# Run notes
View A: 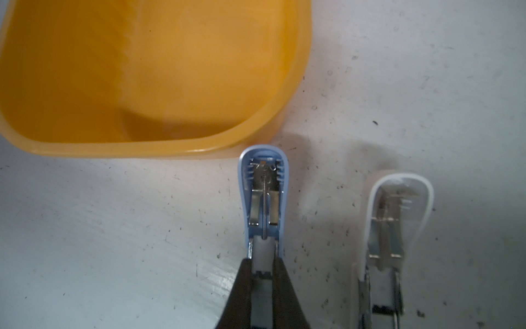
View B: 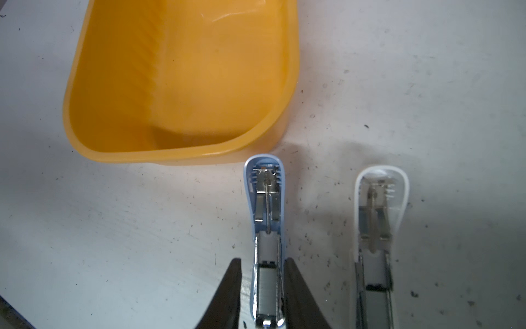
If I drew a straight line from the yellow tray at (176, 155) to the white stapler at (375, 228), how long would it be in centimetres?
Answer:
12.5cm
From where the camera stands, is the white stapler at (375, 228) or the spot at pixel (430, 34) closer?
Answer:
the white stapler at (375, 228)
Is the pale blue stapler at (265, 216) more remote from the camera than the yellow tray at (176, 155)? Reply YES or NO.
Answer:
YES
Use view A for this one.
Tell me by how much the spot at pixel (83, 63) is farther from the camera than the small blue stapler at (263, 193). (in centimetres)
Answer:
2.7cm
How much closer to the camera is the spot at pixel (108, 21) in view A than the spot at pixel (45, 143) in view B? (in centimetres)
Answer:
7.0cm
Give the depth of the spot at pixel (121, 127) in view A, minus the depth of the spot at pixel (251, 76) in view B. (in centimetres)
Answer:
-2.8cm
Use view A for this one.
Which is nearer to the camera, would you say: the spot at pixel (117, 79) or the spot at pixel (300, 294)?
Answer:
the spot at pixel (300, 294)
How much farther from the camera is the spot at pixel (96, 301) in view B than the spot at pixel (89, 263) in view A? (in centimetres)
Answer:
2.4cm
